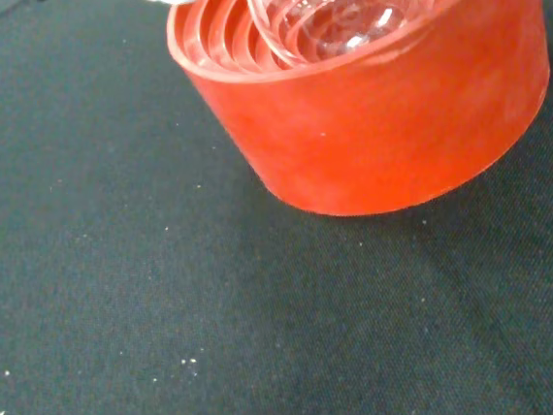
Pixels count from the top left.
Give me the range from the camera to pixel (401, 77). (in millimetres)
124 millimetres.
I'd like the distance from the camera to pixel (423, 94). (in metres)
0.129 metres.
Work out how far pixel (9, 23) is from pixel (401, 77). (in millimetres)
305 millimetres.
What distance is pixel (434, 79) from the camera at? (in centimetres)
12.7 centimetres.
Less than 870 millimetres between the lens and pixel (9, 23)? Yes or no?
Yes.
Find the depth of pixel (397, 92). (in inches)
5.0 inches.
